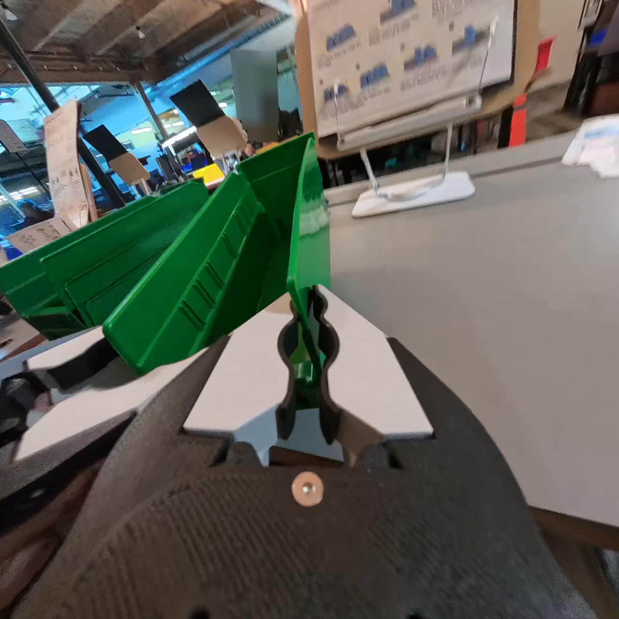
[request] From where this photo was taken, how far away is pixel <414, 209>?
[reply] 48.7 cm
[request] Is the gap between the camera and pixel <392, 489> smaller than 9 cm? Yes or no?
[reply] yes
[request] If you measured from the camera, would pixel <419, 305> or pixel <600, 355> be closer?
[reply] pixel <600, 355>
